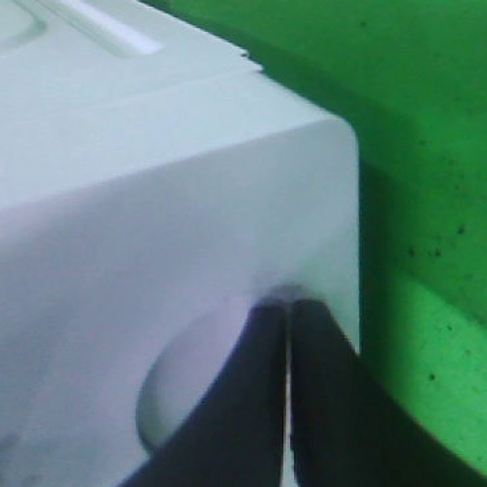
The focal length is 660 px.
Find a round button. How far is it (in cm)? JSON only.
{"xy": [186, 385], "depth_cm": 11.0}
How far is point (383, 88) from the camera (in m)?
0.128
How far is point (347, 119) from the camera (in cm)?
14.1
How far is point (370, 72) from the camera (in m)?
0.130
